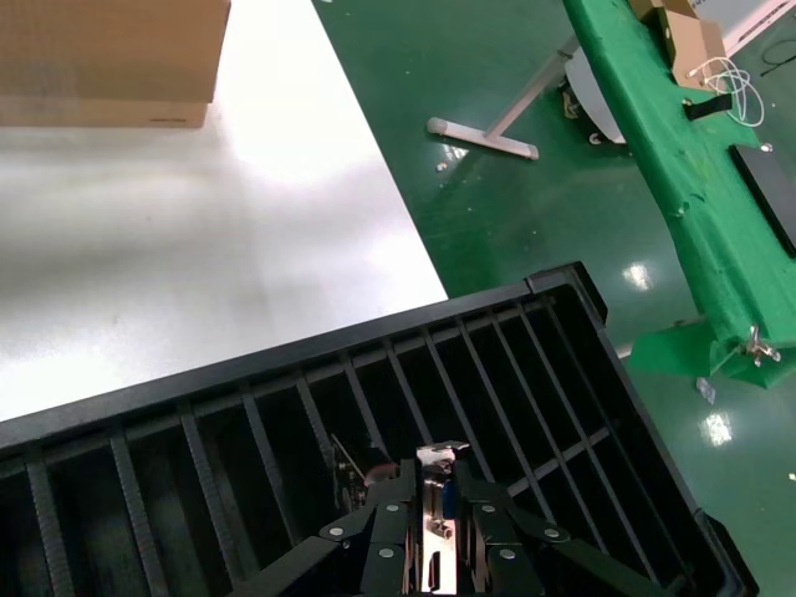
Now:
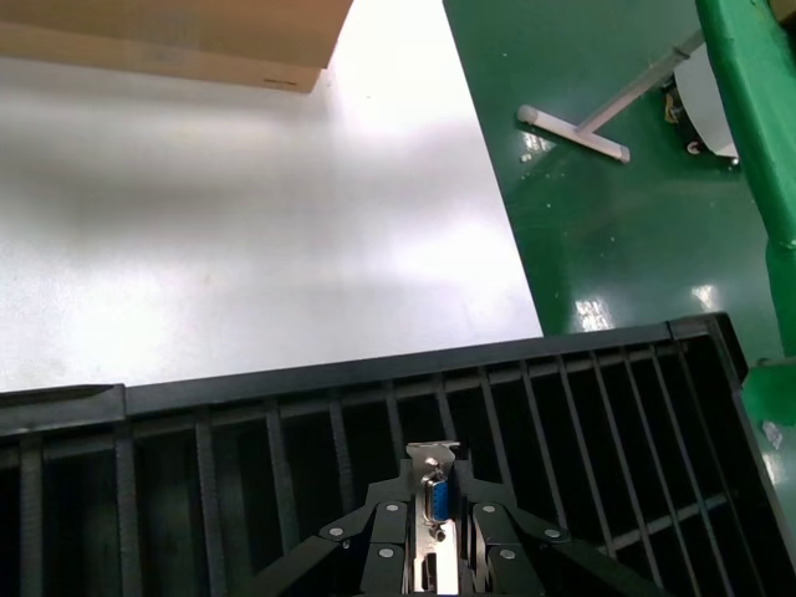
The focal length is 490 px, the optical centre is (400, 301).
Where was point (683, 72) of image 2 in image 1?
[571, 71]
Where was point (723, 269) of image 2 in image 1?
[639, 246]
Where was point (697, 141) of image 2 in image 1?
[596, 132]
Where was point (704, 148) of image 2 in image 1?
[604, 138]
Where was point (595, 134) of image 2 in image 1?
[503, 137]
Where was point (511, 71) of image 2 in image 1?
[415, 87]
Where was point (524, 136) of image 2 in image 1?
[436, 146]
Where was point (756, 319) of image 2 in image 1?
[676, 287]
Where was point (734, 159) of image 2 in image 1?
[627, 145]
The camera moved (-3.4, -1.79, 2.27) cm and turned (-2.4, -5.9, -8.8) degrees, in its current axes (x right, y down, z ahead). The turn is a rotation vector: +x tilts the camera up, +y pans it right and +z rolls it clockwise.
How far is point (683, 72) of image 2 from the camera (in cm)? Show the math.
Match in image 1: (571, 71)
Lens distortion: small
Without the rotation = (571, 71) rotated by (2.4, 5.9, 8.8) degrees = (672, 69)
Shift in x = 672 - 683 = -11 px
Pixels from centre = 672 - 400 = 272 px
Depth = (focal length · move right - pixels from centre · move ahead) / shift = (490 · (-3.4) - 272 · 2.27) / (-11) = (-1666 - 617.44) / (-11) = -2283.44 / (-11) = 207.6 cm
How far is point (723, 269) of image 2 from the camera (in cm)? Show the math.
Match in image 1: (639, 246)
Lens distortion: small
Without the rotation = (639, 246) rotated by (2.4, 5.9, 8.8) degrees = (714, 265)
Shift in x = 714 - 723 = -9 px, too small to triangulate
Depth by eye ≈ 205.6 cm
